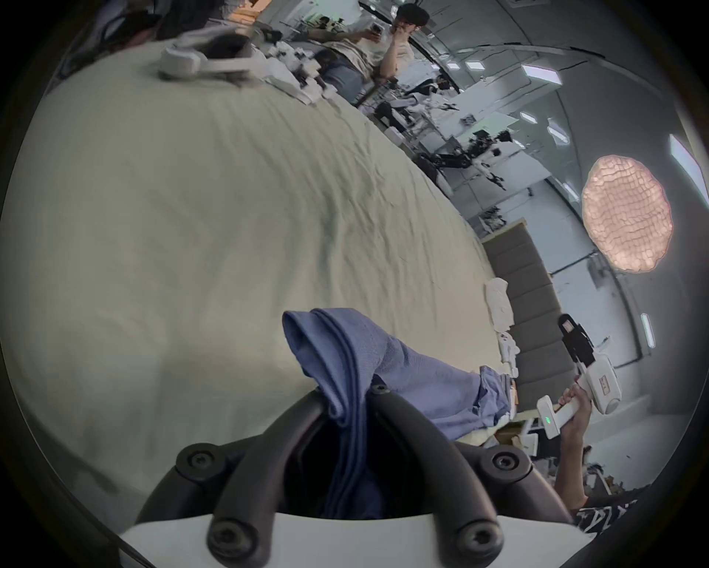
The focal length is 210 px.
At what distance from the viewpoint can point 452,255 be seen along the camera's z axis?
0.651m

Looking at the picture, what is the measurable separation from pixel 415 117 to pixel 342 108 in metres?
4.033

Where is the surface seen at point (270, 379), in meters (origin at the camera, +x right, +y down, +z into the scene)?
(-0.071, 0.080, 0.156)

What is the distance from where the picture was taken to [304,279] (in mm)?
221

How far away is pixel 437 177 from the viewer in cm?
231.2

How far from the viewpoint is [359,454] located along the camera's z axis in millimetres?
70

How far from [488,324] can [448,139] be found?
12.119 ft

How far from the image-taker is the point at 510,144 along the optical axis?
8.088 feet

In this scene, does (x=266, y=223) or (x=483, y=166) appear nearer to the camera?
(x=266, y=223)

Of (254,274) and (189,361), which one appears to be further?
(254,274)

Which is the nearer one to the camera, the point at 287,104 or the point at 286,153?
the point at 286,153

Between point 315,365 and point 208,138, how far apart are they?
304 millimetres

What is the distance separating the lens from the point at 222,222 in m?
0.175

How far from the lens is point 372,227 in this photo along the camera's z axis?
1.171 ft

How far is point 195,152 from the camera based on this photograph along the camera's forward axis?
6.64 inches

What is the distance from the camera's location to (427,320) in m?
0.367

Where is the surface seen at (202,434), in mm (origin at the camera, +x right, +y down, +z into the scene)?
(-112, 110, 100)

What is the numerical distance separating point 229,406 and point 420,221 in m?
0.574

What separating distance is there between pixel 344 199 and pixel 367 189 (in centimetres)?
9.9

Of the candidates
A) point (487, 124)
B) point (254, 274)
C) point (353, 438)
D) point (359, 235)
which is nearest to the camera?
point (353, 438)

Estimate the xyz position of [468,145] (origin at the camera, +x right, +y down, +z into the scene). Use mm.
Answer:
(1522, -1869, 2143)

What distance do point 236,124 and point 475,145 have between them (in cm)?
295.6

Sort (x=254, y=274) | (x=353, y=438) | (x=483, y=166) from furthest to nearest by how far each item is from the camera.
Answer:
(x=483, y=166) > (x=254, y=274) > (x=353, y=438)
